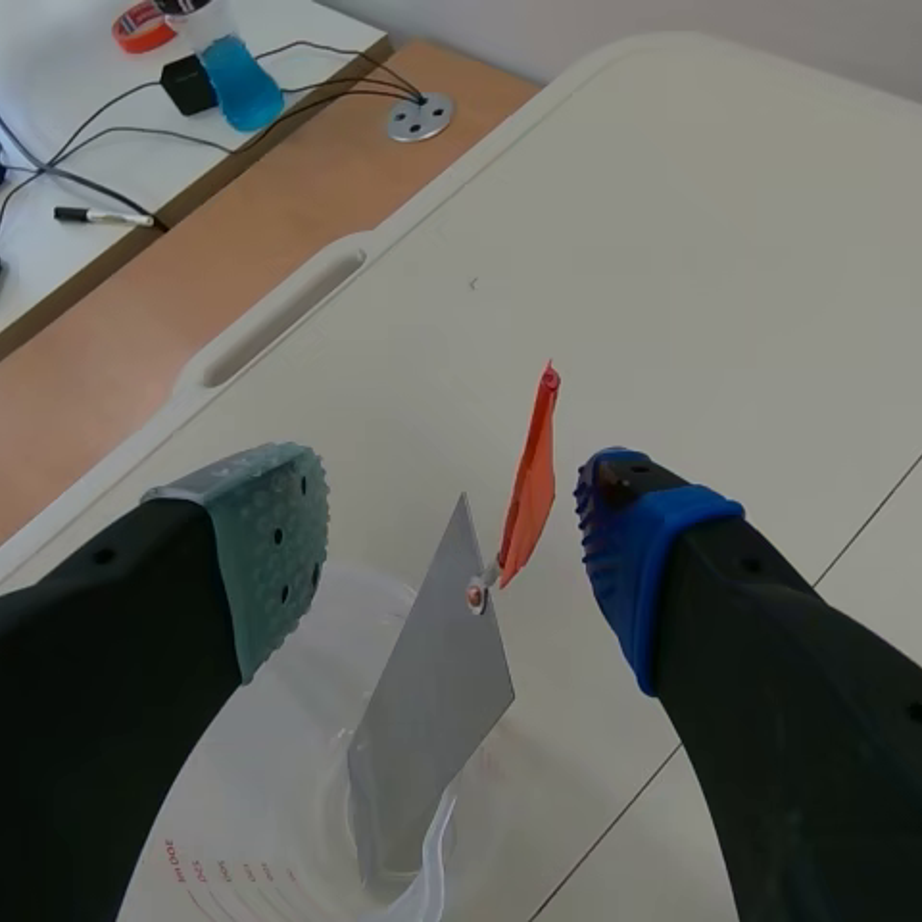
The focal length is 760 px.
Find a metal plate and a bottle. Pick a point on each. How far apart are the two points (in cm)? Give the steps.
Metal plate: pixel (410, 123), depth ≈ 78.8 cm
Bottle: pixel (248, 95), depth ≈ 81.9 cm
Gap across the image ≈ 18.9 cm
Depth gap = 81.9 - 78.8 = 3.1 cm
Distance = sqrt(gap across the image^2 + depth gap^2) = sqrt(18.9^2 + 3.1^2) = 19.2 cm
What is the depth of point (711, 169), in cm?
36.1
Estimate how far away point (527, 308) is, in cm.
34.4
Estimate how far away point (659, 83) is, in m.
0.399
